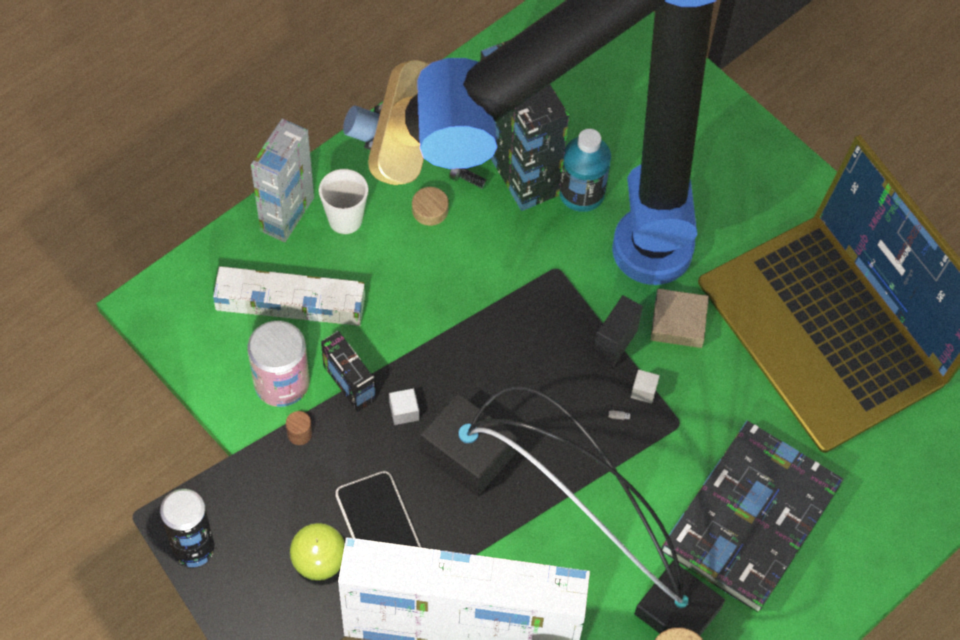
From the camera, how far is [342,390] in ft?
8.130

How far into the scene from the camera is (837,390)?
2496 millimetres

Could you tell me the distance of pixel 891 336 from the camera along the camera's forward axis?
2537 millimetres

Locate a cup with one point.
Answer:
[344, 199]

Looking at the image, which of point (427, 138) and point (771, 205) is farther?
point (771, 205)

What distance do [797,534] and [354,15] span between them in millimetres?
1572

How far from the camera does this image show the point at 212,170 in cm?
337.1

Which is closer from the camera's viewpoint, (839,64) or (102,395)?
(102,395)

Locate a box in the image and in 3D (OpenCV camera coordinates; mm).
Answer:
[679,318], at (269, -2, 2526)

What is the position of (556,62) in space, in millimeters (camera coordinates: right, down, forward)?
(83, -281, 2044)

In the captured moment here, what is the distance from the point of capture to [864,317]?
2.549 m

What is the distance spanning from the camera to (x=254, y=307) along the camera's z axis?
252.1 cm

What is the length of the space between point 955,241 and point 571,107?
0.969 meters

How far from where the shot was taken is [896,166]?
3.417m

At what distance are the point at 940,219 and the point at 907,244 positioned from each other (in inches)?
37.28

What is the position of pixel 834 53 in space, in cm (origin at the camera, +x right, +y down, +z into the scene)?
(66.9, -50.3, 353.3)

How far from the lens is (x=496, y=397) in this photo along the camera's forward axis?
2.373 metres

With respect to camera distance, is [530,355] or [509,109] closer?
[509,109]

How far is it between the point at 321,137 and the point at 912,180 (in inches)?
42.42
